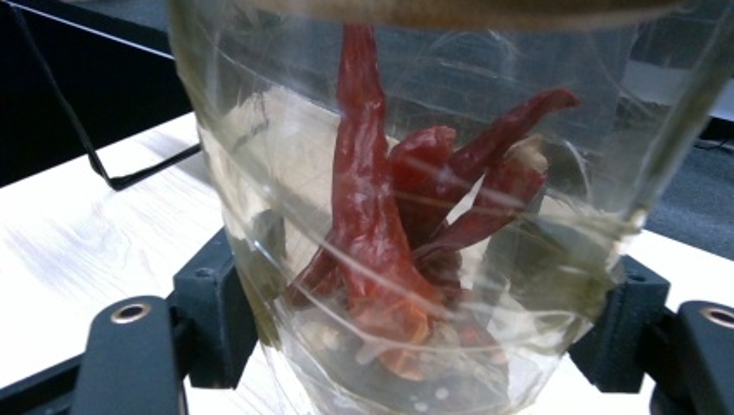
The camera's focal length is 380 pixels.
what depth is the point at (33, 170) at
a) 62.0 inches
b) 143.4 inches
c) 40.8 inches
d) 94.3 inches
c) 40.8 inches
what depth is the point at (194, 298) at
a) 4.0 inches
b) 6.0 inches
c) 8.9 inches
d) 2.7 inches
d) 2.7 inches
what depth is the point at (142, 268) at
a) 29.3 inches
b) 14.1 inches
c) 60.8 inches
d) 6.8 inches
b) 14.1 inches
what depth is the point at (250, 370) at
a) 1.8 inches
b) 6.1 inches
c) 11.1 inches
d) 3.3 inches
c) 11.1 inches
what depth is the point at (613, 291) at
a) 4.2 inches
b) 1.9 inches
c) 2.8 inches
c) 2.8 inches
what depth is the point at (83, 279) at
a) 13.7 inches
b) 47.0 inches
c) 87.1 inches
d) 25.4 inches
a) 13.7 inches
